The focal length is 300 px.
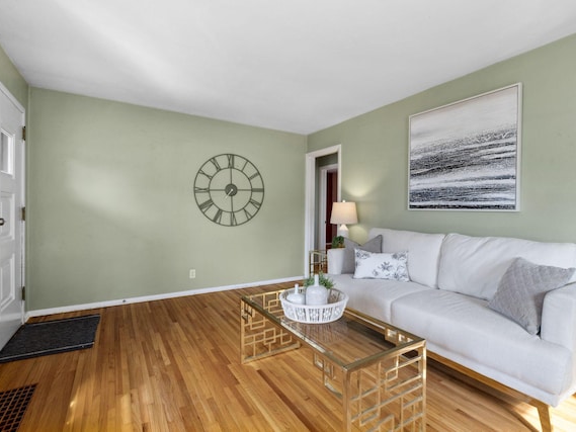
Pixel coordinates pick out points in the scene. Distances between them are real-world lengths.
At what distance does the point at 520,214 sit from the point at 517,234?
0.49 feet

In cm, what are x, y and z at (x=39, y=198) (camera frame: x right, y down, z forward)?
(-248, -17, 314)

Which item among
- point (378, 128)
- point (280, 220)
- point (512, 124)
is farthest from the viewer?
point (280, 220)

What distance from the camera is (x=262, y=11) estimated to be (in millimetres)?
1864

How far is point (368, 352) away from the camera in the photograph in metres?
1.38

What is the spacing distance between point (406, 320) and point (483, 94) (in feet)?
6.40

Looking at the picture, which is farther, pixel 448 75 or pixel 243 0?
pixel 448 75

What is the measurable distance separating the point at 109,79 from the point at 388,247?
307cm

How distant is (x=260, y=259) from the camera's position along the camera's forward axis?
439 centimetres

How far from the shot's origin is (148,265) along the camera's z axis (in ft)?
12.0

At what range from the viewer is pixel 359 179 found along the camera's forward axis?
3.79 meters

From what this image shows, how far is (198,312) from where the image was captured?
10.7 ft

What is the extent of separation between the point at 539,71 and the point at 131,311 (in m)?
4.24

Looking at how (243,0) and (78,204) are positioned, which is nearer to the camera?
(243,0)

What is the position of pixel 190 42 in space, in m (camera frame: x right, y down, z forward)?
(-0.70, -1.26, 2.22)

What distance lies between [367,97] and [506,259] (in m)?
2.07

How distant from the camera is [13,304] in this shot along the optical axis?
8.88ft

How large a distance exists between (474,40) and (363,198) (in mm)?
1971

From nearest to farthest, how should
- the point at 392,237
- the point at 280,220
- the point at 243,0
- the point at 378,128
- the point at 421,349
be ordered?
the point at 421,349 < the point at 243,0 < the point at 392,237 < the point at 378,128 < the point at 280,220

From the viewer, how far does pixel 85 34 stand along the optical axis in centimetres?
217

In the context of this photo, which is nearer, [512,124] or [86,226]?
[512,124]

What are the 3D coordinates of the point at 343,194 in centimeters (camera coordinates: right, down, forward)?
(76, -29, 407)

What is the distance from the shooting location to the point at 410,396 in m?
1.74
